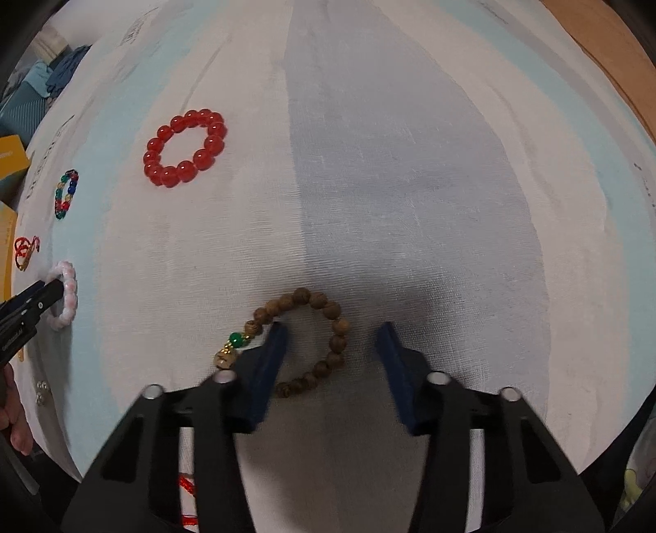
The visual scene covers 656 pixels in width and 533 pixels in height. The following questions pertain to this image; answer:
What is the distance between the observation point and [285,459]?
0.099m

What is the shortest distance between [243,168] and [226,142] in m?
0.031

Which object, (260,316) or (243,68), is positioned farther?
(243,68)

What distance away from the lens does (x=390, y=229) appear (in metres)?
0.126

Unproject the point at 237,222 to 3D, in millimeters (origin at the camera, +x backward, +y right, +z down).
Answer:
(-129, -53, -24)

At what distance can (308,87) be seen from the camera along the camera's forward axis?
0.516 feet

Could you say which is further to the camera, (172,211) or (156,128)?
(156,128)

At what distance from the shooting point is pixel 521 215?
127 millimetres

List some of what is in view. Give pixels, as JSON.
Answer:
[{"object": "brown wooden bead bracelet", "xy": [312, 340]}]

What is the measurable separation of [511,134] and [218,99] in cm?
24.0

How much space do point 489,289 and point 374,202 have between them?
78 mm

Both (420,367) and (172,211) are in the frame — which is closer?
(420,367)

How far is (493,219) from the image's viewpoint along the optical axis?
126 mm

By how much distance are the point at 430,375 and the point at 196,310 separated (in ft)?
0.375

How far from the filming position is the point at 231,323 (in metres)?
0.116

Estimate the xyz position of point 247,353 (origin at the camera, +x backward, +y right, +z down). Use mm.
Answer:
(-90, -34, 33)

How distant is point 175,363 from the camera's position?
11.1cm

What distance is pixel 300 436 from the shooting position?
102 mm
